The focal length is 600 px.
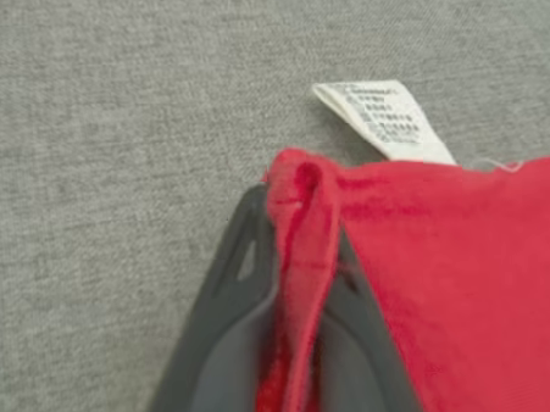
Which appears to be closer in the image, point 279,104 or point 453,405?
point 453,405

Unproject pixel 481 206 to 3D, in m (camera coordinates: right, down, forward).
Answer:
(0.044, 0.000, 0.127)

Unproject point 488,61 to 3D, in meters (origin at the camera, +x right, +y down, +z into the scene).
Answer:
(0.056, -0.038, 0.154)

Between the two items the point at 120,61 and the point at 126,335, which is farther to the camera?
the point at 120,61

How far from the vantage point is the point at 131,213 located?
0.379 ft

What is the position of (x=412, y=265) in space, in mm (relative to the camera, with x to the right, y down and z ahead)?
(27, 11, 117)

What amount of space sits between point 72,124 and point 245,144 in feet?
0.120

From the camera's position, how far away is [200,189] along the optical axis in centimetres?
12.1

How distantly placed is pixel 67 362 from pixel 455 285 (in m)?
0.072

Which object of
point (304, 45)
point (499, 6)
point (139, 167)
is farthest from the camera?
point (499, 6)

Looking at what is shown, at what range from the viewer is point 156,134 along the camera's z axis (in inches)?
4.95

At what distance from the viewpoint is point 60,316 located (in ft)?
0.342

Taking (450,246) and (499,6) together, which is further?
(499,6)

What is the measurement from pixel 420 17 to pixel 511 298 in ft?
0.265

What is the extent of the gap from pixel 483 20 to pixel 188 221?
10.3 cm

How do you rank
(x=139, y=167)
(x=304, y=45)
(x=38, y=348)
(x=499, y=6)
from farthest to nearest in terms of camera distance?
(x=499, y=6) > (x=304, y=45) > (x=139, y=167) > (x=38, y=348)

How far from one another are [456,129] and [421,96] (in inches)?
0.46

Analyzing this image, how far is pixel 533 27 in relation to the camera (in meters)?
0.165

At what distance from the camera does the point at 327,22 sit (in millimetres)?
152

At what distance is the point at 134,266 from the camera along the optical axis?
0.111 metres

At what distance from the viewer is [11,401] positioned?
3.81 inches

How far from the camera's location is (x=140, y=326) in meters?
0.106
